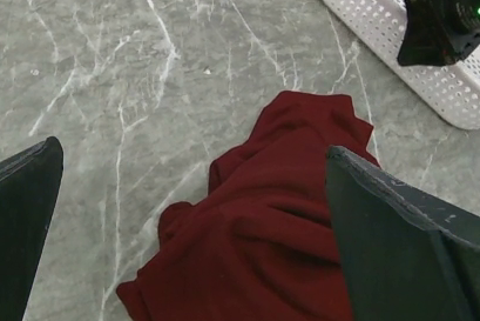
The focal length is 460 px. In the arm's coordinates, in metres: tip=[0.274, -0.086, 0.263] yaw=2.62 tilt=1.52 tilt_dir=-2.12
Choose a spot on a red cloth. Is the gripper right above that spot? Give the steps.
Red cloth: at (241, 293)
Spot straight below the gripper: (87, 309)
Offset right in the picture ~ 0.094 m
Offset up in the picture ~ 0.005 m
Picture right, in the arm's axes = (cos(yaw), sin(yaw)) = (cos(2.62), sin(2.62)) = (-0.867, 0.498)
Picture up, in the arm's axes = (-sin(yaw), cos(yaw)) = (-0.498, -0.867)
Move = offset right * picture right + offset up * picture up = 0.094 * (-0.867, 0.498) + 0.005 * (-0.498, -0.867) = (-0.084, 0.042) m
Target = tip + move = (0.274, -0.086) + (-0.084, 0.042) = (0.190, -0.044) m
Distance to move = sqrt((-0.084)**2 + 0.042**2) = 0.094 m
Lined up (within 0.02 m)? 0.094 >= 0.02, so no
